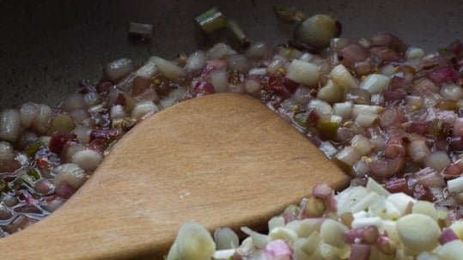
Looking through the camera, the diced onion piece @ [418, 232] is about 281 millimetres away.
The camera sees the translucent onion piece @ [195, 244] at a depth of 299 millimetres.
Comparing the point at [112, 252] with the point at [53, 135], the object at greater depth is the point at [53, 135].
